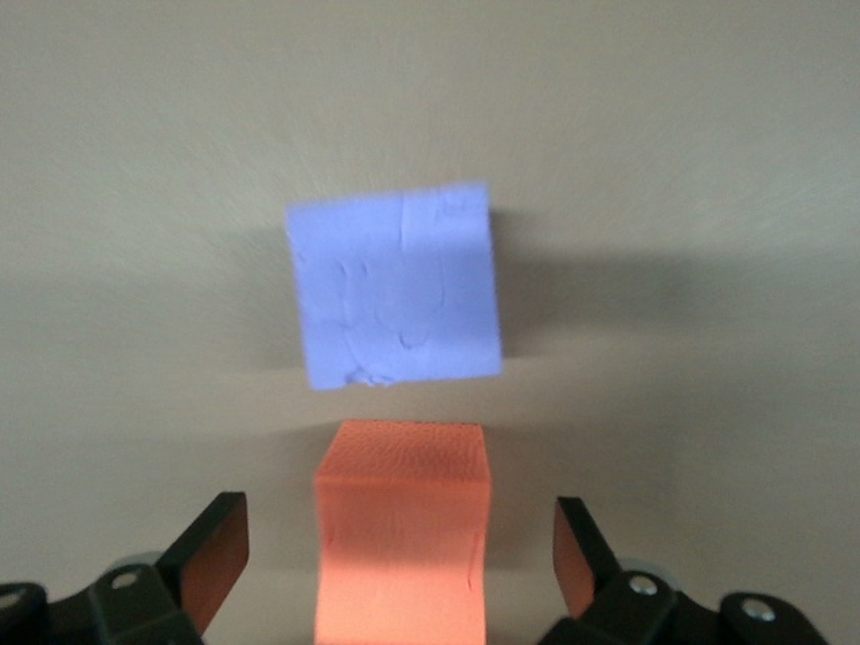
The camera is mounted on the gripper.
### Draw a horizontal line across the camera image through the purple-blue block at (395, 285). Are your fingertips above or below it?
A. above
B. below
B

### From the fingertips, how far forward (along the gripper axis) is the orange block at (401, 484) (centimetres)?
0.7 cm

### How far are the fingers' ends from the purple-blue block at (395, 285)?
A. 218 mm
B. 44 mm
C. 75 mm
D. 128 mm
C

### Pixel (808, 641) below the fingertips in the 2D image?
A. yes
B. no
A

